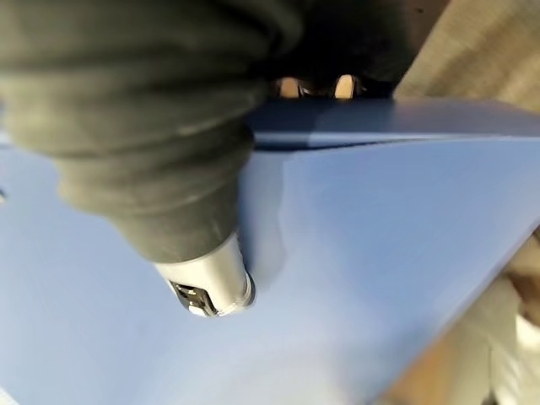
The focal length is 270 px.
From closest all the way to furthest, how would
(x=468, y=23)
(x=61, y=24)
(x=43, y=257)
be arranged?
(x=61, y=24) → (x=43, y=257) → (x=468, y=23)

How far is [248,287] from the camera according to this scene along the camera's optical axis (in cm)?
13.5

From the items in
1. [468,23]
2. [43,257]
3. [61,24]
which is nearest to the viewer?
[61,24]

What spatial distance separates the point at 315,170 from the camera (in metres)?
0.108

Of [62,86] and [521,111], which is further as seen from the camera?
[521,111]

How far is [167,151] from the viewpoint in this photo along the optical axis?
0.083 metres

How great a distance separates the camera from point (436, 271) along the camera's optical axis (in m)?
0.143

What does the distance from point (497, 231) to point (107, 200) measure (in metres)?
0.172

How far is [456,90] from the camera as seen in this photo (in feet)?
1.990

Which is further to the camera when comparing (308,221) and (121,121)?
(308,221)

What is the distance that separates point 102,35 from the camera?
0.241ft

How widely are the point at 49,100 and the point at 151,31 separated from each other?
0.119ft

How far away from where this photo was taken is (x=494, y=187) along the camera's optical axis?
11.6 centimetres

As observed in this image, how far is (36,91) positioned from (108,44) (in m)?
0.026

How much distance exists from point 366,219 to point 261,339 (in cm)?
10.1

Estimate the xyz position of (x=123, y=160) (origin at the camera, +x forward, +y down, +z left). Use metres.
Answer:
(0.080, -0.016, 0.040)

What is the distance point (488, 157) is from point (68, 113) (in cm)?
15.5

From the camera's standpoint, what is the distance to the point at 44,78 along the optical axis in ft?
0.251

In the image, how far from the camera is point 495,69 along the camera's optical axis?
545mm

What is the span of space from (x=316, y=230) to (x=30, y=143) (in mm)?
112

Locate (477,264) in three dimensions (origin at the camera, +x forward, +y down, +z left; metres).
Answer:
(0.143, 0.027, -0.118)

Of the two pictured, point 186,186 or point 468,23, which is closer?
point 186,186

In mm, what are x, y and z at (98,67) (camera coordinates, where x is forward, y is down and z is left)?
(76, -42, 45)
